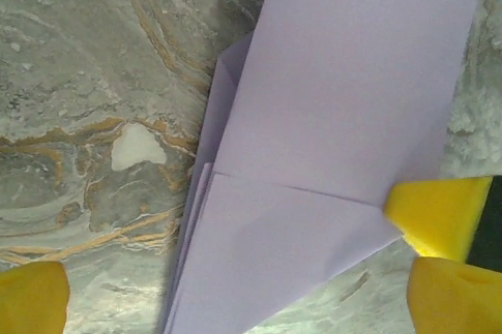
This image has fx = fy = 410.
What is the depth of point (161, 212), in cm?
16.3
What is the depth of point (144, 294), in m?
0.162
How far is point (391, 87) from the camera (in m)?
0.182
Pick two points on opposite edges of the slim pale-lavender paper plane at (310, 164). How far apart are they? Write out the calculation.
Actual size ≈ 8.9 cm
Edges: (201, 140), (393, 183)
Apparent size = sqrt((393 - 201)^2 + (183 - 140)^2) = 197 px
